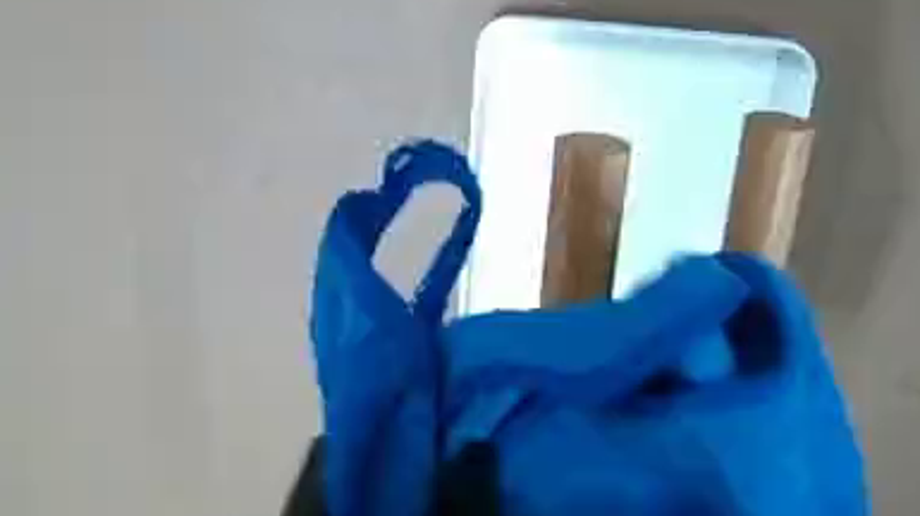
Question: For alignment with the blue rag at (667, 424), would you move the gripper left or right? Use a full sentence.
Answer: The lateral correction needed for the blue rag is to the right.

